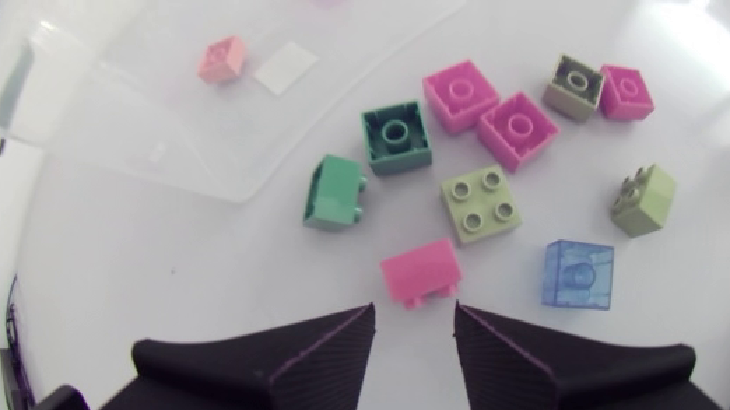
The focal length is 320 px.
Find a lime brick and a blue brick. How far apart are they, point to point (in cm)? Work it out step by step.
Lime brick: pixel (483, 205), depth: about 14.7 cm
Blue brick: pixel (579, 273), depth: about 13.4 cm
Gap across the image: about 5.6 cm
Depth gap = 14.7 - 13.4 = 1.3 cm
Distance = sqrt(gap across the image^2 + depth gap^2) = sqrt(5.6^2 + 1.3^2) = 5.7 cm
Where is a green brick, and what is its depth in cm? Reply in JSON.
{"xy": [340, 192], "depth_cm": 14.2}
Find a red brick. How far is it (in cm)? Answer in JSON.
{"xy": [423, 270], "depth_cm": 13.1}
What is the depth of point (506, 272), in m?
0.158
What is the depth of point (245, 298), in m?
0.166
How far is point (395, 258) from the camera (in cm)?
13.2
